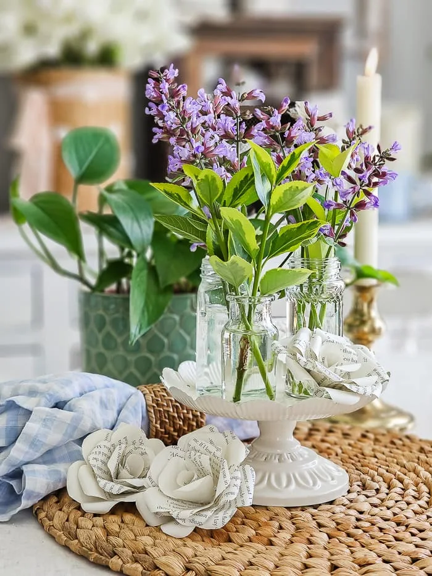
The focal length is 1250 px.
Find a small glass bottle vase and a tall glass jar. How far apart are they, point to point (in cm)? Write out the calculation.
Small glass bottle vase: pixel (209, 330), depth: about 114.1 cm
Tall glass jar: pixel (314, 305), depth: about 112.9 cm
Gap in the image plane: about 9.7 cm
Depth gap = 114.1 - 112.9 = 1.2 cm
Distance = sqrt(gap in the image plane^2 + depth gap^2) = sqrt(9.7^2 + 1.2^2) = 9.8 cm
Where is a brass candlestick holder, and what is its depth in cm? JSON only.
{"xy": [366, 335], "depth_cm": 138.9}
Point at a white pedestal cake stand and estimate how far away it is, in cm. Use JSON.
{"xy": [276, 439], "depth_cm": 113.4}
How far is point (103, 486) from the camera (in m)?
1.08
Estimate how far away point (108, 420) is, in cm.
115.8
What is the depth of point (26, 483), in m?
1.10
